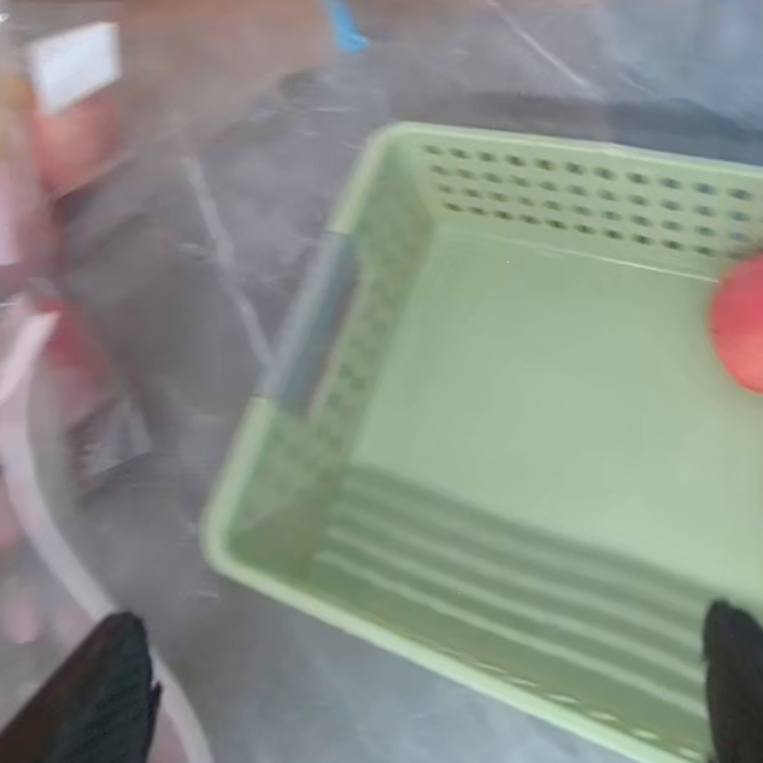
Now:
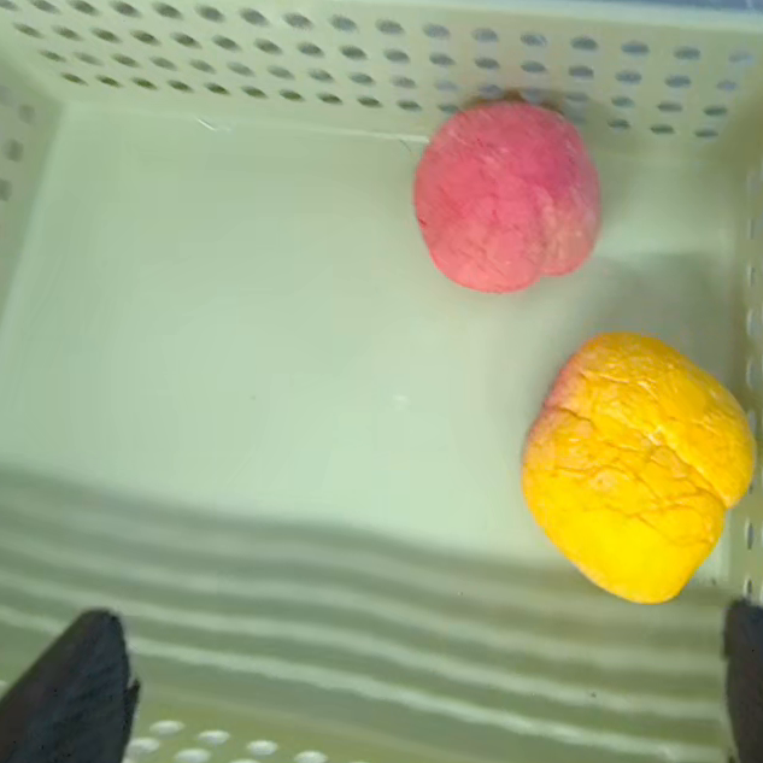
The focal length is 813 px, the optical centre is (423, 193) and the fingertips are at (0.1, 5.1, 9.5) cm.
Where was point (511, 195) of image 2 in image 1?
out of view
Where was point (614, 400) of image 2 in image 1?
out of view
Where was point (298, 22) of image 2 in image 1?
[635, 179]
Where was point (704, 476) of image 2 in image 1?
out of view
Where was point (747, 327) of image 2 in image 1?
out of view
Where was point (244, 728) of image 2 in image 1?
[549, 685]
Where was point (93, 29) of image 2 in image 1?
[484, 172]
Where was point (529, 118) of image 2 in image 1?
out of view
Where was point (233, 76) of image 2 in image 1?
[573, 215]
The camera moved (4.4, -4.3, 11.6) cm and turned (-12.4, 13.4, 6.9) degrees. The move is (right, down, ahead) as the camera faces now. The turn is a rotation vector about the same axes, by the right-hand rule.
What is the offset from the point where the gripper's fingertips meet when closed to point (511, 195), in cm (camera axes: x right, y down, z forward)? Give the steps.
Match in image 1: out of view, so can't triangulate
Depth ≈ 24.4 cm
Right of the camera = (x - centre x) · depth / focal length = (511 - 423) · 24.4 / 813 = 2.6 cm
Down from the camera = (y - centre y) · depth / focal length = (195 - 193) · 24.4 / 813 = 0.1 cm
Offset = (right, down, depth) - fingertips = (2.6, 0.1, 24.4) - (0.1, 5.1, 9.5) = (2.5, -5.0, 14.9) cm
Would the fingertips close on that exact spot? no
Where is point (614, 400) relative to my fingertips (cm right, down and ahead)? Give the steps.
Match in image 1: out of view, so can't triangulate
Depth ≈ 22.6 cm
Right of the camera ≈ 5.3 cm
Down from the camera ≈ 5.4 cm
Offset = (right, down, depth) - fingertips = (5.3, 5.4, 22.6) - (0.1, 5.1, 9.5) = (5.2, 0.3, 13.1) cm
Would the fingertips close on that exact spot? no
